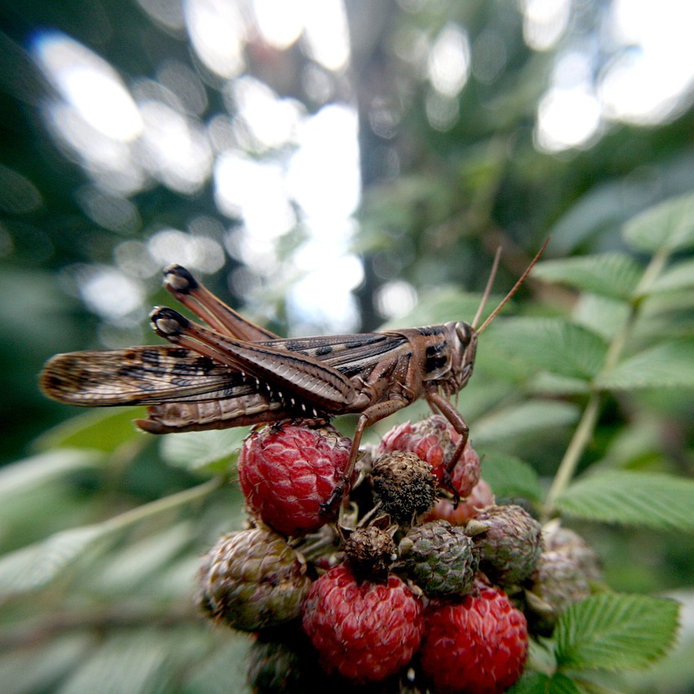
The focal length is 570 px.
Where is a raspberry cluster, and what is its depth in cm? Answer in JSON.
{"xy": [384, 566], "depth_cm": 6.2}
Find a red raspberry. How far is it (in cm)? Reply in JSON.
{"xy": [363, 624], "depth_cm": 5.8}
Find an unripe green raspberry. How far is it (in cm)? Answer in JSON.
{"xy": [252, 579], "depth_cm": 6.2}
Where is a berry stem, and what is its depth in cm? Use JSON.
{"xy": [600, 394], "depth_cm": 10.1}
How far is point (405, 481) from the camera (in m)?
0.066
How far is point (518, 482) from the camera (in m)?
0.081
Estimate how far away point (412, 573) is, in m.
0.063
